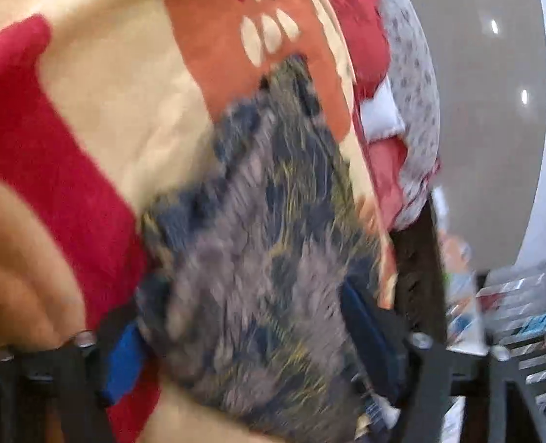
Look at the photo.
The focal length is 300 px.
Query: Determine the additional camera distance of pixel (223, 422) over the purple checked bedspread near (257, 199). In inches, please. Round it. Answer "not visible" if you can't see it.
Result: not visible
